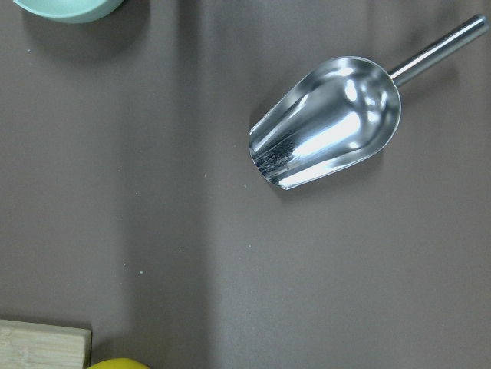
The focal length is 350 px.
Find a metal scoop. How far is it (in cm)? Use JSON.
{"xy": [340, 115], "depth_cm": 34.3}
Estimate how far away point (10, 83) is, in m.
0.37
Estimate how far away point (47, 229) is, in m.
0.38
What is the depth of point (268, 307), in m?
0.37
